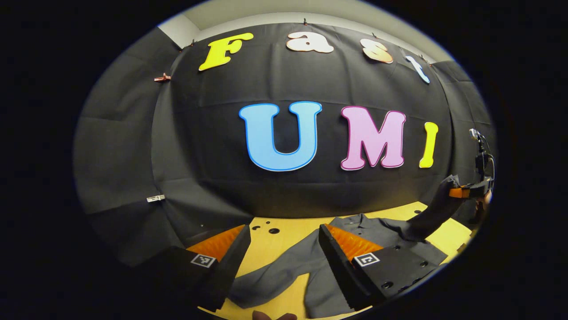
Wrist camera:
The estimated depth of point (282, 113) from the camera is 53 centimeters.
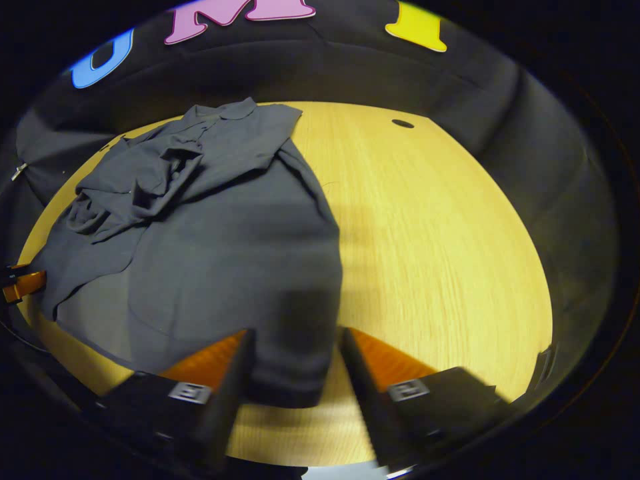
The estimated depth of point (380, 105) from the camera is 48 centimeters.
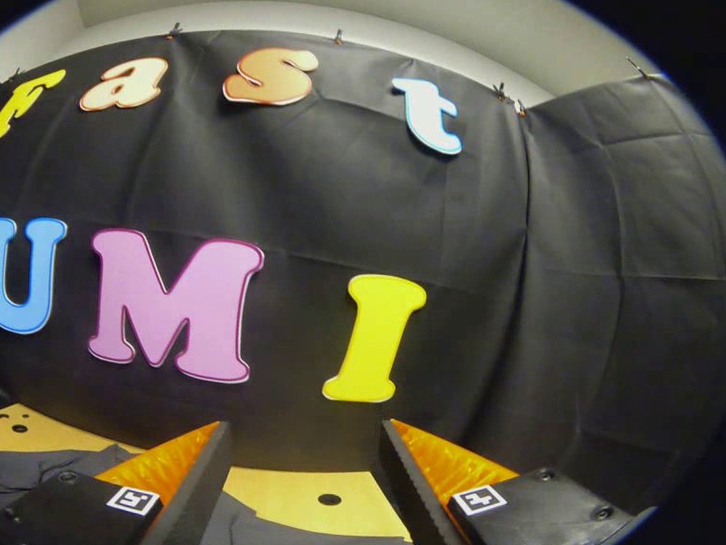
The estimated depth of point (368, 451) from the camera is 63 centimeters.
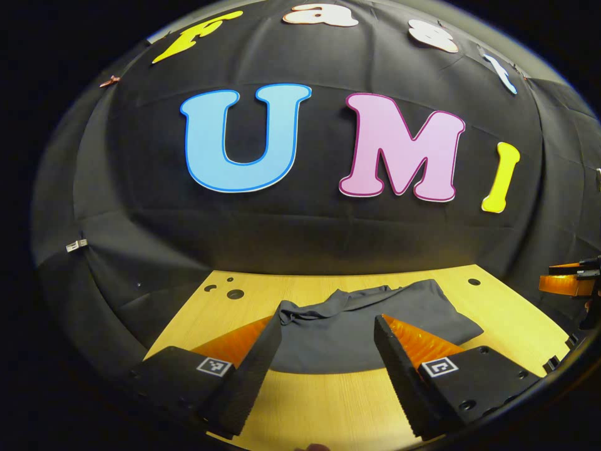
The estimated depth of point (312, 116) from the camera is 41 centimeters.
